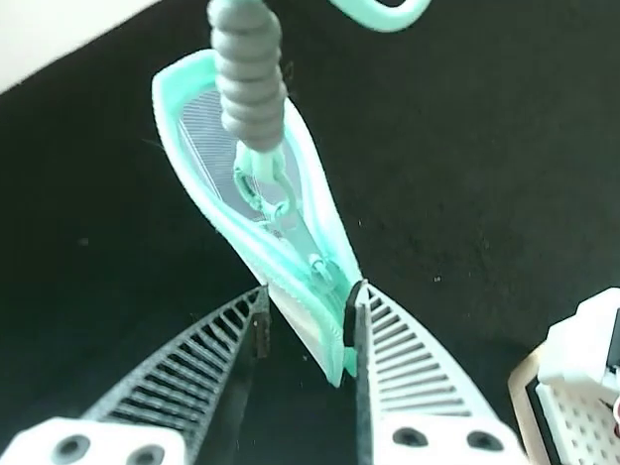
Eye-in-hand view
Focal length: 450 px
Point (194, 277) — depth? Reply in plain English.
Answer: Point (194, 277) appears at a camera distance of 357 millimeters.
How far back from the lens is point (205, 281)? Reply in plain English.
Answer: The depth of point (205, 281) is 355 millimeters.
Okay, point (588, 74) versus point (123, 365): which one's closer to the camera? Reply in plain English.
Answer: Depth-wise, of point (588, 74) and point (123, 365), the nearer is point (123, 365).
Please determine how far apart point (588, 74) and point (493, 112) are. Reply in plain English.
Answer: The straight-line distance between point (588, 74) and point (493, 112) is 94 millimeters.
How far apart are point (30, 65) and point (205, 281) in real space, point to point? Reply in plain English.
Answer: The segment joining point (30, 65) and point (205, 281) has a length of 316 millimeters.
